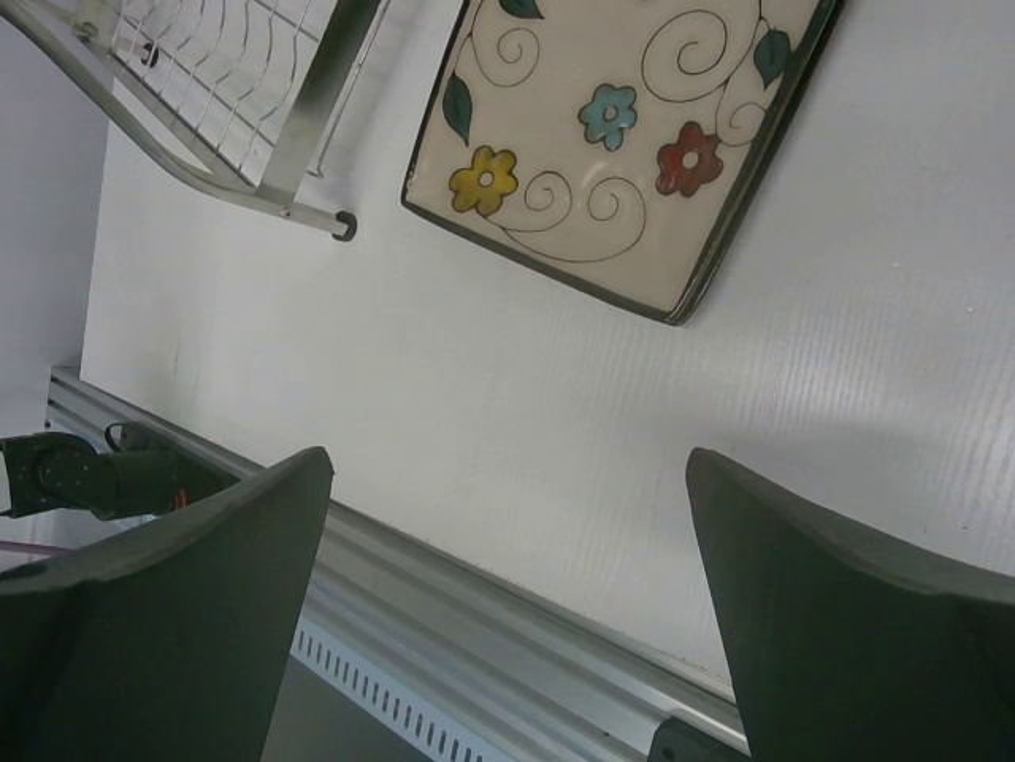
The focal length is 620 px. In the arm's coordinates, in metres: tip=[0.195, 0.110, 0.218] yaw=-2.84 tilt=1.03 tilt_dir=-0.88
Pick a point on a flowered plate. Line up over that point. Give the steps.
Flowered plate: pixel (600, 135)
Where the gripper would land: (719, 432)
Error right in the picture ≈ -0.057 m
Error up in the picture ≈ 0.164 m
Picture right, in the arm's axes = (cos(yaw), sin(yaw)) = (cos(-2.84), sin(-2.84)) = (-0.955, -0.297)
Picture up, in the arm's axes = (-sin(yaw), cos(yaw)) = (0.297, -0.955)
Move = error right × picture right + error up × picture up = -0.057 × (-0.955, -0.297) + 0.164 × (0.297, -0.955) = (0.103, -0.140) m
Goal = tip + move = (0.195, 0.110) + (0.103, -0.140) = (0.298, -0.030) m
Distance to move = √(0.103² + (-0.140)²) = 0.174 m
Already lined up (within 0.02 m)? 0.174 ≥ 0.02, so no
